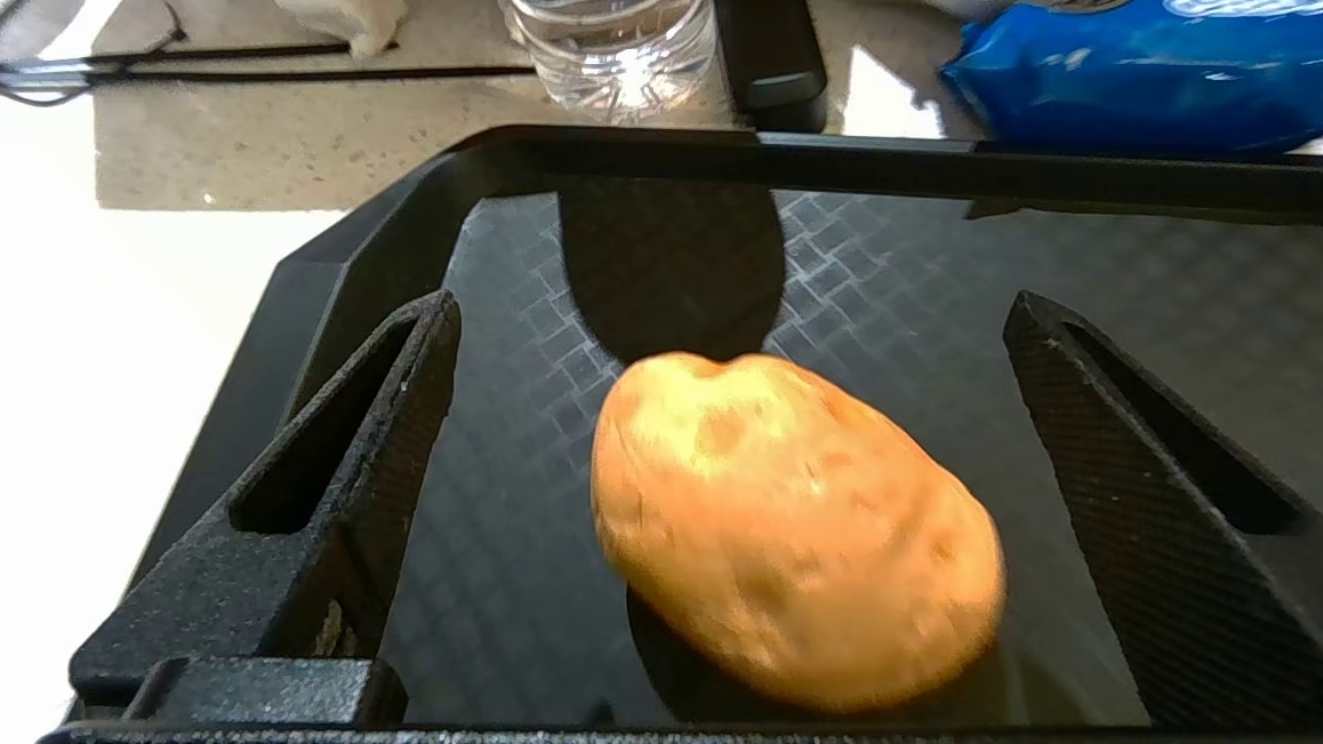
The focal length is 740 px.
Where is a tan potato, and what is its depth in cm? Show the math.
Location: (802, 542)
Opposite edges: (614, 385), (959, 672)
Apparent size = √((959 − 614)² + (672 − 385)²) = 449 px
Real size ≈ 9.0 cm
Depth = focal length × real size ÷ apparent size = 740 × 9.0 ÷ 449 = 14.8 cm
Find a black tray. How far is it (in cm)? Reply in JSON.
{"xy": [690, 245], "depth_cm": 24.1}
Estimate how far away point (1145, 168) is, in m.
0.219
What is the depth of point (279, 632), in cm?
6.8
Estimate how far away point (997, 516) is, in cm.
18.9
